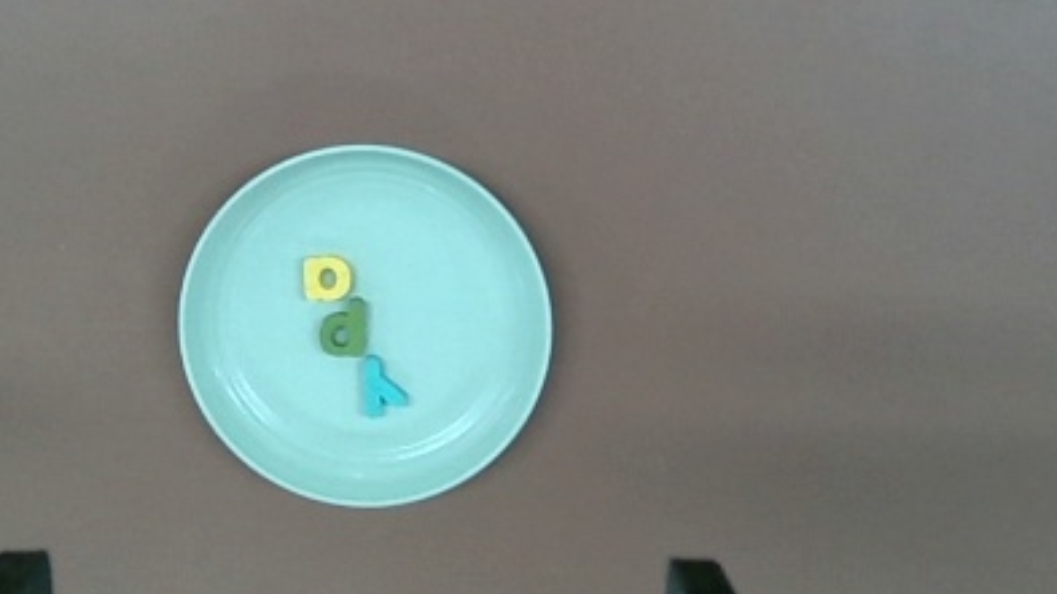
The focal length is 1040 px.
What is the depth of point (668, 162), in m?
0.562
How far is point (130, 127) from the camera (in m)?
0.567
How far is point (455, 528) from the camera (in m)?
0.597
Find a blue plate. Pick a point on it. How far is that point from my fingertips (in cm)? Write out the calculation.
Where the fingertips would meet: at (368, 581), depth: about 16.4 cm
Blue plate: at (380, 401), depth: about 57.8 cm
Forward = object depth - fingertip depth = 57.8 - 16.4 = 41.4 cm
Right of the fingertips: about -2.1 cm
Down from the fingertips: about 5.1 cm
Total distance = sqrt(forward^2 + right^2 + down^2) = sqrt(41.4^2 + (-2.1)^2 + 5.1^2) = 41.8 cm
